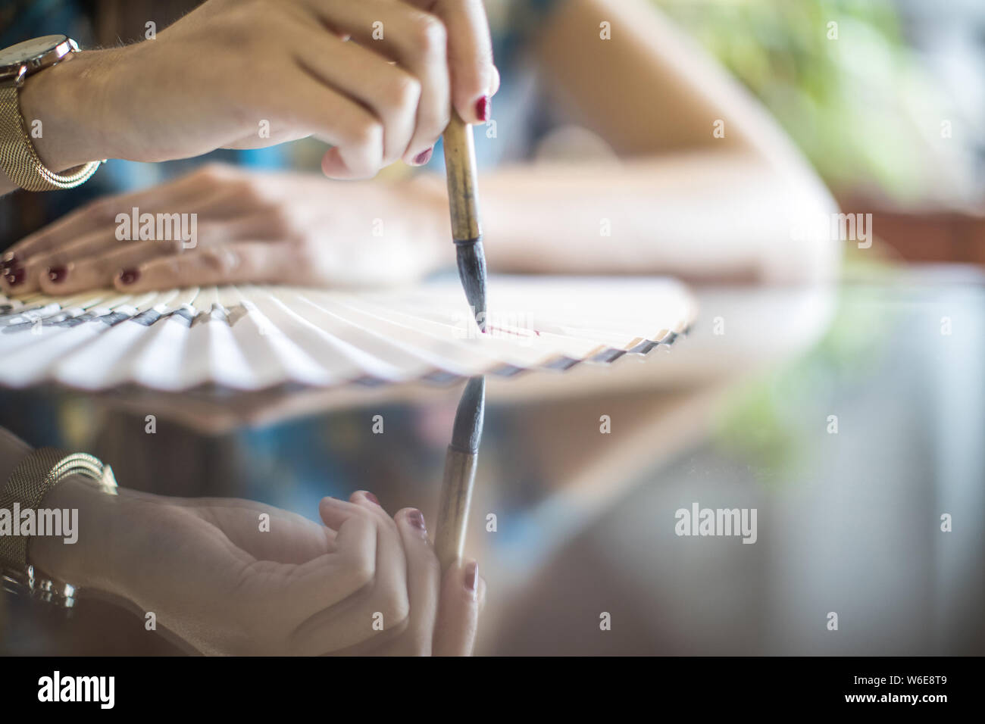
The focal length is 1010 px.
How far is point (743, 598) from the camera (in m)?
0.246
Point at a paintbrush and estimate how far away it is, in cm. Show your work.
Pixel: (465, 213)
Edges: (453, 110), (481, 329)
Span in the image = √((481 − 453)² + (329 − 110)²) = 221 px
Actual span ≈ 9.0 cm
Distance = focal length × actual span / span in the image = 1010 × 9.0 / 221 = 41.1 cm
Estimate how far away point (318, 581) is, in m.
0.240
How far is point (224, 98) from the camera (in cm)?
42.7
